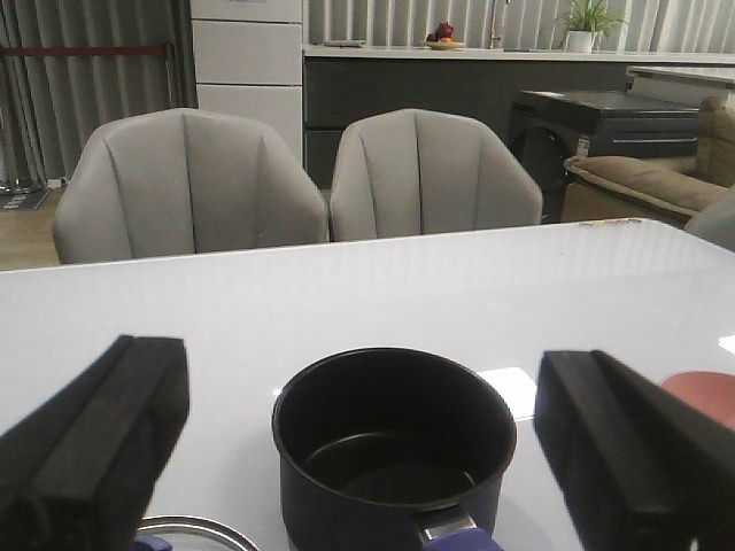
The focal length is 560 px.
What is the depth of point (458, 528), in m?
0.320
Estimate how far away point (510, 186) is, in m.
1.243
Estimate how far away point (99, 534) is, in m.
0.072
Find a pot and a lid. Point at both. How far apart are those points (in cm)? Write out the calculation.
Pot: at (394, 447), depth ≈ 48.5 cm
Lid: at (196, 533), depth ≈ 40.1 cm
Gap across the image ≈ 14.6 cm
Depth gap = 48.5 − 40.1 = 8.4 cm
Total distance = √(gap across the image² + depth gap²) = √(14.6² + 8.4²) = 16.8 cm
